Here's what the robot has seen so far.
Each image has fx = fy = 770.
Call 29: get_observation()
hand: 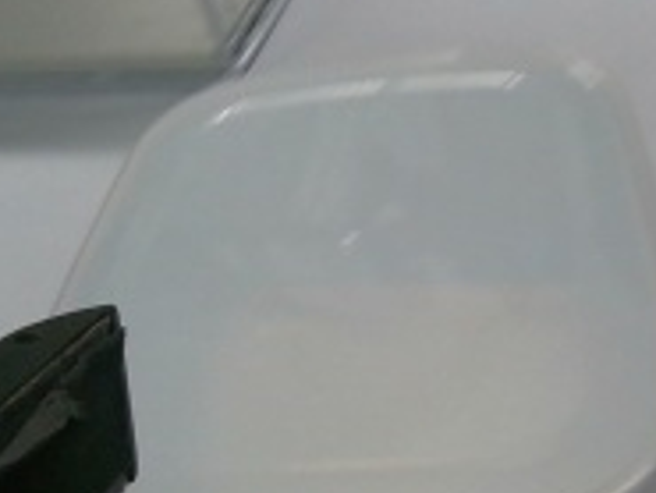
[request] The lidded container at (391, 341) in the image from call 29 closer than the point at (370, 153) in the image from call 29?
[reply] yes
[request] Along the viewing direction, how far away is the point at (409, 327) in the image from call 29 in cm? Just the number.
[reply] 21.8
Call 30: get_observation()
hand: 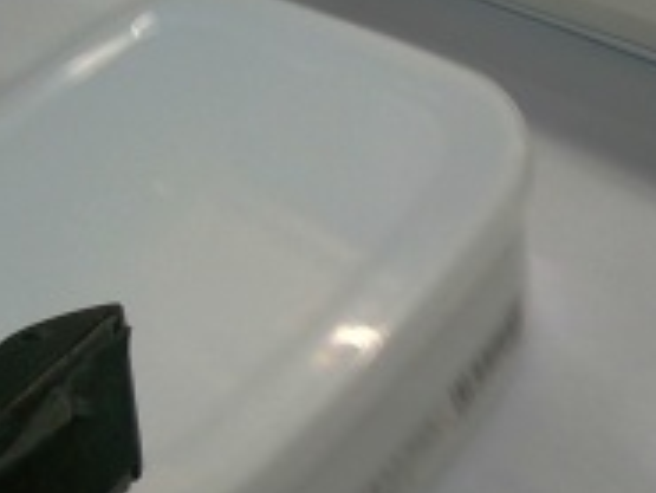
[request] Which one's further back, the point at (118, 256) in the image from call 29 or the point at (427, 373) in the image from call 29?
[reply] point at (118, 256) in the image from call 29
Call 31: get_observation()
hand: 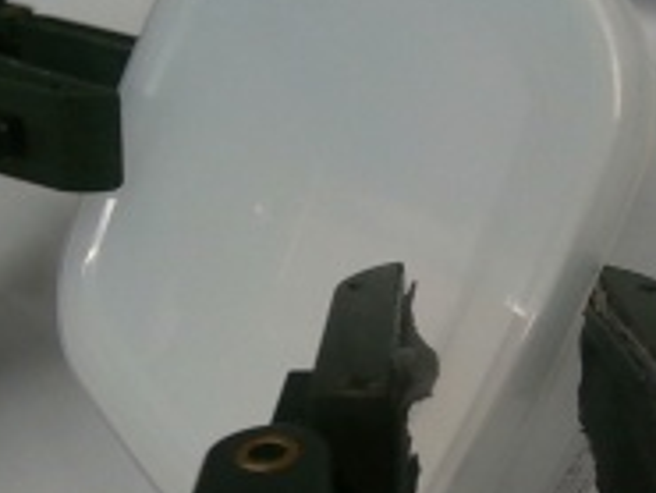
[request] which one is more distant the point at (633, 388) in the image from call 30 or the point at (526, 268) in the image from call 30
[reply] point at (526, 268) in the image from call 30
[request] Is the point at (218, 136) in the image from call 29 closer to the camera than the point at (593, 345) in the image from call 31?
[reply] no
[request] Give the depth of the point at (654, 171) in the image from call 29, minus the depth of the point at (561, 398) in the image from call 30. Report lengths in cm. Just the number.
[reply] 6.5
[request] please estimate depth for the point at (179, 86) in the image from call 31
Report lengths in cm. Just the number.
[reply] 18.8
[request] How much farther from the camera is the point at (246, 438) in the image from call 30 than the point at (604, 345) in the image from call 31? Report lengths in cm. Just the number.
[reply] 4.2
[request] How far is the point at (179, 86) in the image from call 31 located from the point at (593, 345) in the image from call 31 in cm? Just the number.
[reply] 12.9
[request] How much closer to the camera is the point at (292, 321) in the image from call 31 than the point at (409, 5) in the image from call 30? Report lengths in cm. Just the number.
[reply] 14.3
